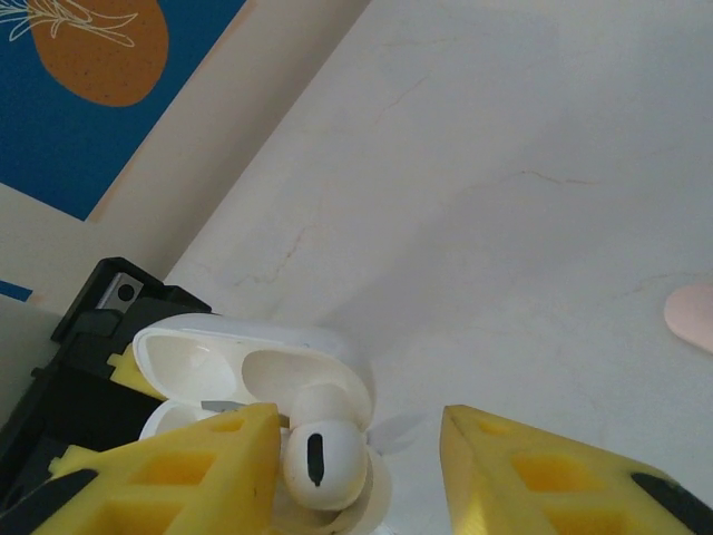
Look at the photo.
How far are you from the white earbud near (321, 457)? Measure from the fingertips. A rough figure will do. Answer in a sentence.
From the end effector fingertips to the white earbud near (321, 457) it is 1 centimetre.
